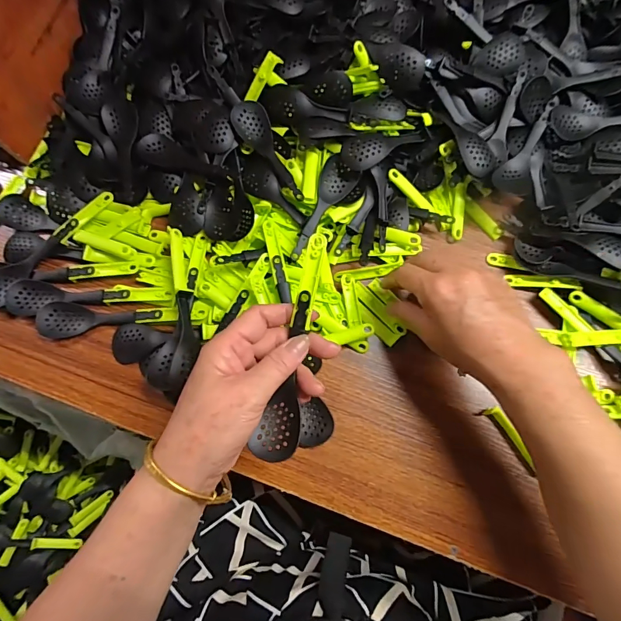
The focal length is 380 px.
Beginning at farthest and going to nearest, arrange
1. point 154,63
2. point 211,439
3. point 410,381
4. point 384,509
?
point 154,63 → point 410,381 → point 384,509 → point 211,439

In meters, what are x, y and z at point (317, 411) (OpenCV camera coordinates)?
(0.007, 0.102, 0.387)

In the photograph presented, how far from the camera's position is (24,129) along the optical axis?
44.5cm

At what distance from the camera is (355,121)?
42.5 centimetres

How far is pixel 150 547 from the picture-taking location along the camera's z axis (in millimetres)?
250

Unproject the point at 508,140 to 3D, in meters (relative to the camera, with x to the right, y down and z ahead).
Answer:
(0.219, -0.188, 0.424)

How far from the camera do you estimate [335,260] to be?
42.1cm

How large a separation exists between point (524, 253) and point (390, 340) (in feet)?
0.590

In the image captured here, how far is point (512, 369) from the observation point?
0.289m

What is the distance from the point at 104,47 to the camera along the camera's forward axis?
46.7 centimetres

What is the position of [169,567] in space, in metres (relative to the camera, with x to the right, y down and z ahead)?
(-0.101, 0.185, 0.276)

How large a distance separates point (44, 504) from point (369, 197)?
2.562ft

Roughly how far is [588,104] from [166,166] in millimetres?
474

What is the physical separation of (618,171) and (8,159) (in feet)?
2.300

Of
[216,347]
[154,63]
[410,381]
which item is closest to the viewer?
[216,347]

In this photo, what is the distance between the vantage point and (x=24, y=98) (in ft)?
1.423

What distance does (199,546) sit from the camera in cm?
42.0

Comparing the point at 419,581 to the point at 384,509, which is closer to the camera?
the point at 384,509

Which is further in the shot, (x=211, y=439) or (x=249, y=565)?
(x=249, y=565)

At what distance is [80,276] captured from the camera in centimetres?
42.1

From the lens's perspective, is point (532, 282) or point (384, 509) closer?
point (384, 509)

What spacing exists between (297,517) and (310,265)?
332mm

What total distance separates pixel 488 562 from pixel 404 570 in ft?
0.386
